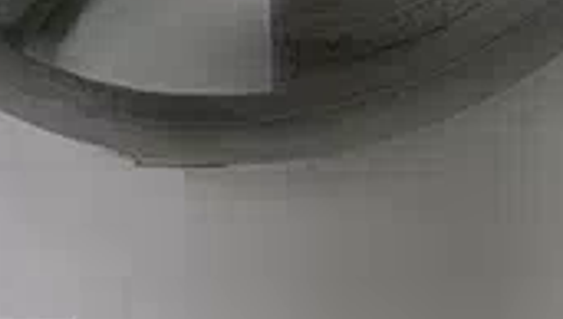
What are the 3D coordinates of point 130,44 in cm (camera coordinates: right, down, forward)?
(-4.6, -3.6, 23.1)

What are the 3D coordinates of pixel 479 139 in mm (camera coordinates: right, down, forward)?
(59, -6, 207)

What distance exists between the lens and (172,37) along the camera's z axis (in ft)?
0.748

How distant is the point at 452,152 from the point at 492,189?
0.62 inches

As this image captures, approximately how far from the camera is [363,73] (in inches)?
6.71

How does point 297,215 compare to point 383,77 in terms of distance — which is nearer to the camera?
point 383,77

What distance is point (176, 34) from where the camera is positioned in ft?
0.747

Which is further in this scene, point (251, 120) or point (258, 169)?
point (258, 169)

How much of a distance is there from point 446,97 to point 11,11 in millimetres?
132

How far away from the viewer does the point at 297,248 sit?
0.217 meters

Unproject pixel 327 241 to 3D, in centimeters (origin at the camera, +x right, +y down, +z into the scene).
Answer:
(1.4, 2.4, 21.5)

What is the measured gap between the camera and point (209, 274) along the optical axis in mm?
222

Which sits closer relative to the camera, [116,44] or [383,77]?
[383,77]

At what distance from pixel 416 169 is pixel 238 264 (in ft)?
0.197

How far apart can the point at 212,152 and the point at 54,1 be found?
0.083 meters

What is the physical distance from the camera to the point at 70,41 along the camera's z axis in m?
0.236

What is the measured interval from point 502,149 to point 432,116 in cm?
3.5

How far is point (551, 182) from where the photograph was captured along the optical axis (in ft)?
0.657

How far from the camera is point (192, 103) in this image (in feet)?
0.587

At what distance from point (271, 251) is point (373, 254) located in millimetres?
30

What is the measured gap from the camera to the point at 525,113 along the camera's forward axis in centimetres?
20.4
